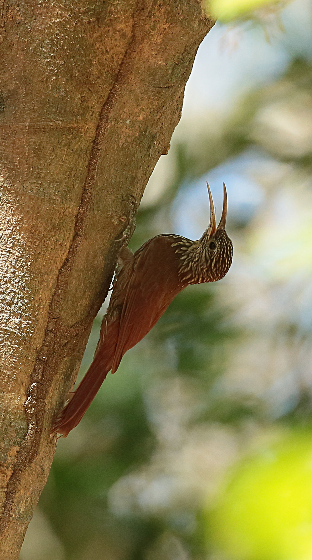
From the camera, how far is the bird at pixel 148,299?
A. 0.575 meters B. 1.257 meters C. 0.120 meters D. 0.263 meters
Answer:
A. 0.575 meters
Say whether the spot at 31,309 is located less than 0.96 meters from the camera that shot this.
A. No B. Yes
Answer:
B. Yes
